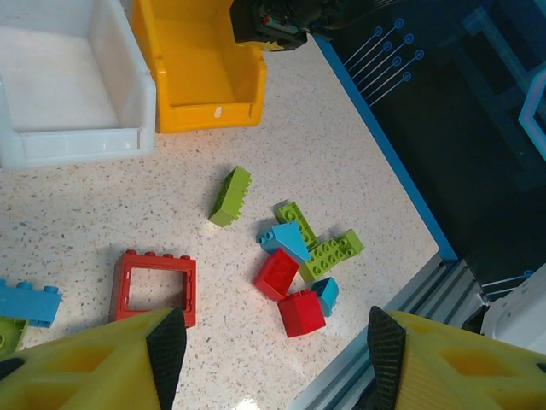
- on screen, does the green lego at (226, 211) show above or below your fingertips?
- Above.
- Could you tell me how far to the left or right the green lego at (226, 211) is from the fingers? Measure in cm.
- Left 5.4 centimeters.
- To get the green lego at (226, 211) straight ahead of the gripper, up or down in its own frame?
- Down.
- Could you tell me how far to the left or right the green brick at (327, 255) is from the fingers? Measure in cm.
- Right 6.1 centimeters.
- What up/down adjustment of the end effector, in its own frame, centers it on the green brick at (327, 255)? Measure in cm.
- Down 17.2 centimeters.
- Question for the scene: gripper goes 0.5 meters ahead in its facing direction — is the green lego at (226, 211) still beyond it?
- No.
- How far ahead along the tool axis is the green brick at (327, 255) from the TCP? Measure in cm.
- 27.4 centimeters.
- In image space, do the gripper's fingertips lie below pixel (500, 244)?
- Yes.
